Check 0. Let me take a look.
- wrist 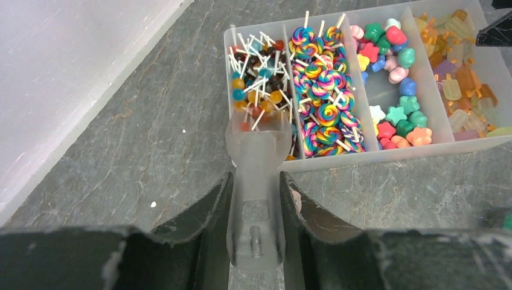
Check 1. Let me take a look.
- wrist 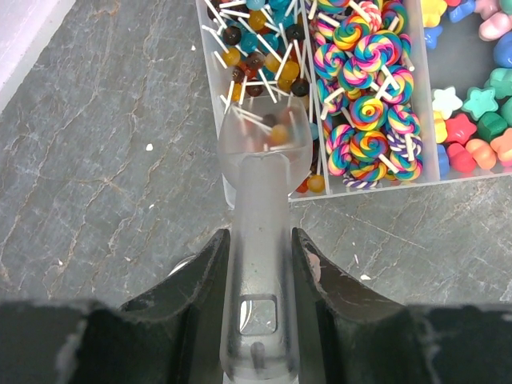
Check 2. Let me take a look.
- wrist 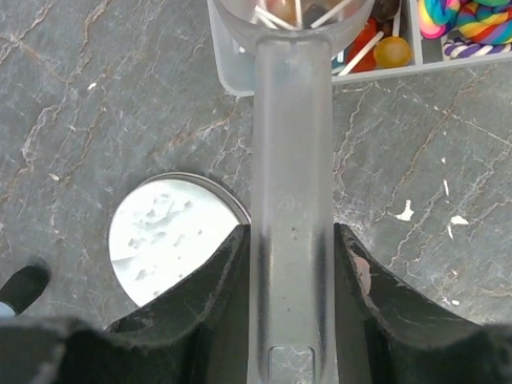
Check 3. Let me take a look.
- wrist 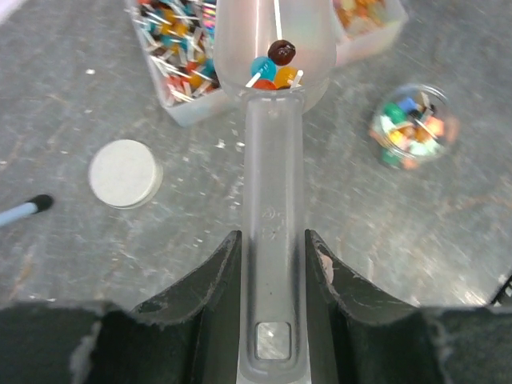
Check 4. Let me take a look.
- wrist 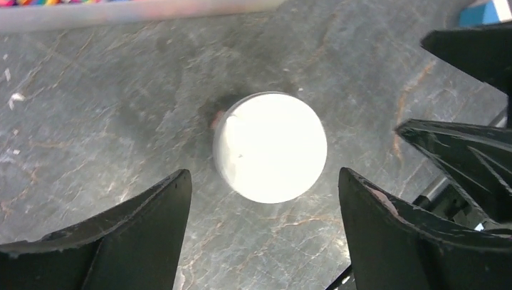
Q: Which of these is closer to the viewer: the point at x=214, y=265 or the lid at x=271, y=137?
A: Should be the lid at x=271, y=137.
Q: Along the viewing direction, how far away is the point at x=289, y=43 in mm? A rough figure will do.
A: Around 293 millimeters.
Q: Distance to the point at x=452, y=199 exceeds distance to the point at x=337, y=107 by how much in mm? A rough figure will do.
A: Around 50 millimeters, I think.
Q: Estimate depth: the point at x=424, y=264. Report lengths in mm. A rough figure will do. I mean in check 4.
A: Approximately 67 millimeters.
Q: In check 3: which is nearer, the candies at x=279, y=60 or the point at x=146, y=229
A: The candies at x=279, y=60 sit closer.
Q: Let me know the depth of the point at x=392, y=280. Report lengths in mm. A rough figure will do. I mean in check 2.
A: About 96 millimeters.
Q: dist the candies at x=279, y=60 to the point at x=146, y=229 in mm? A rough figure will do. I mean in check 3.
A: About 300 millimeters, straight-line.
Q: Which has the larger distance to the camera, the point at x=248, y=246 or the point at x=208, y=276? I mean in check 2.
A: It would be the point at x=248, y=246.
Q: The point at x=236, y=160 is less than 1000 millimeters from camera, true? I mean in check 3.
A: yep
